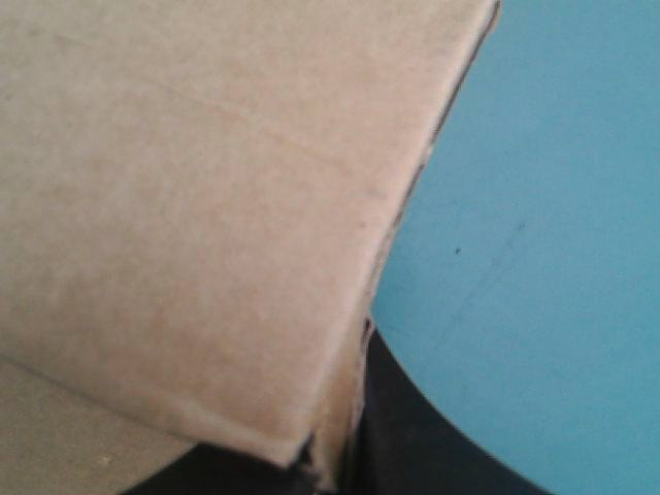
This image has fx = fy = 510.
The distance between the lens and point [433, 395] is 27.8 cm.
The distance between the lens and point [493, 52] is 28.9 cm.
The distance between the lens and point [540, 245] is 28.4 cm.
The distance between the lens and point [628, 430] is 28.0 cm.
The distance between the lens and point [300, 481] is 6.1 cm.
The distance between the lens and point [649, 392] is 28.2 cm.
